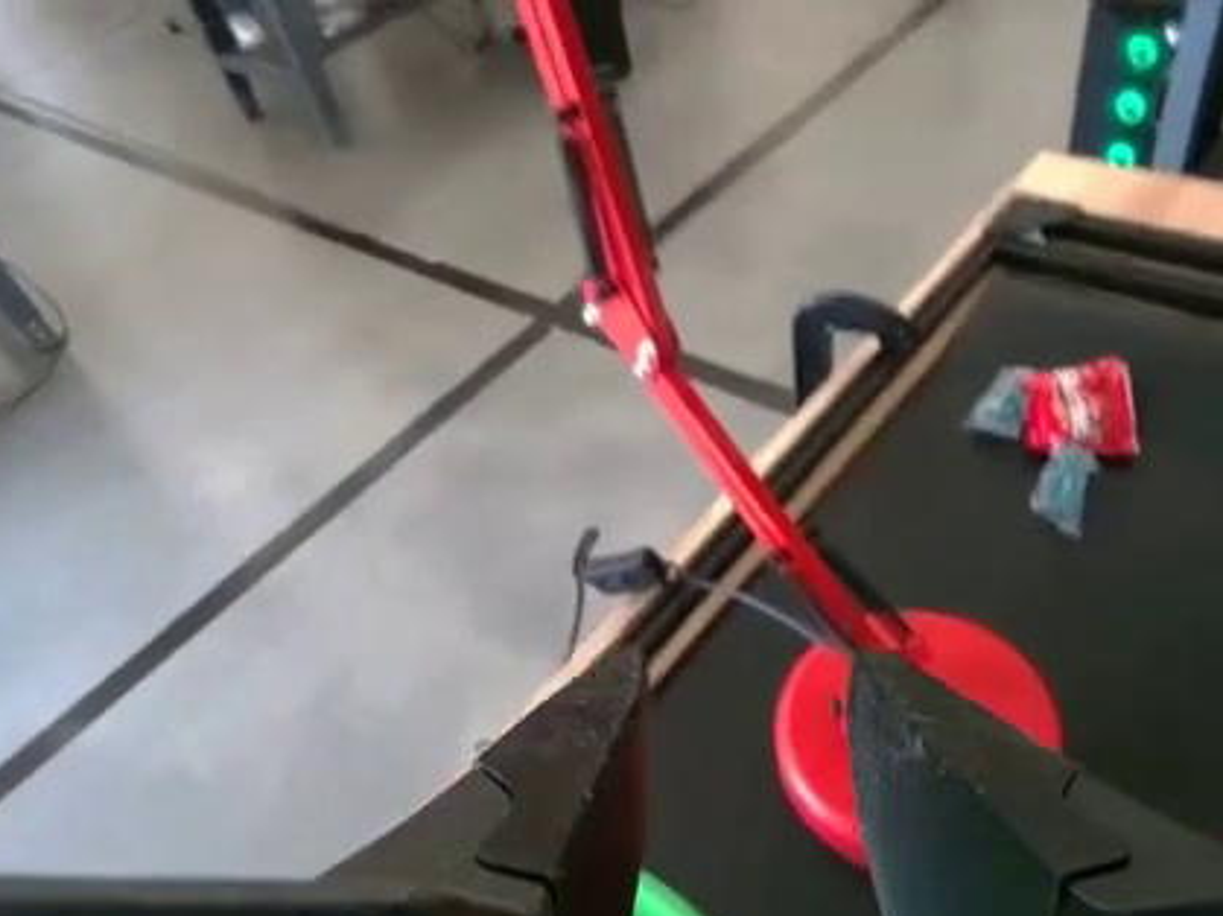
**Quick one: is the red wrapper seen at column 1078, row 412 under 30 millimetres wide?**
no

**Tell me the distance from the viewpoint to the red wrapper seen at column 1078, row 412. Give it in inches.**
24.9 inches, roughly.

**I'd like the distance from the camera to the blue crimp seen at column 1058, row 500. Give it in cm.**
Roughly 60.1 centimetres from the viewpoint.

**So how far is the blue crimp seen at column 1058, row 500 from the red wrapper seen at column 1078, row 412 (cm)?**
Approximately 7.4 centimetres.

